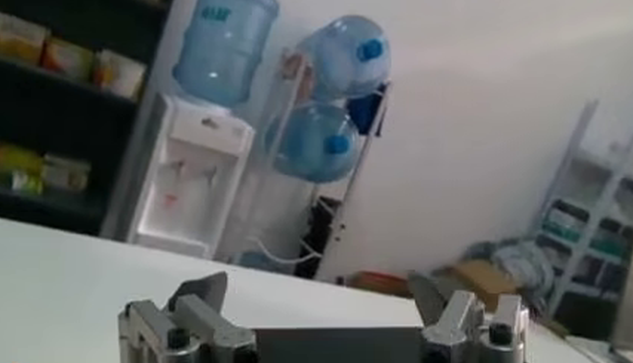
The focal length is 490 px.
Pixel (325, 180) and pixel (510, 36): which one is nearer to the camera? pixel (325, 180)
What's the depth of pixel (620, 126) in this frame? about 2.66 meters
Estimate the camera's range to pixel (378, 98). about 1.74 meters
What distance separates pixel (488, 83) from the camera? about 2.28 meters
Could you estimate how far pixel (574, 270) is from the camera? about 2.41 meters
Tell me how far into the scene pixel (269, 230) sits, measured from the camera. about 2.07 meters
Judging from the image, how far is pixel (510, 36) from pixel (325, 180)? about 1.21 meters
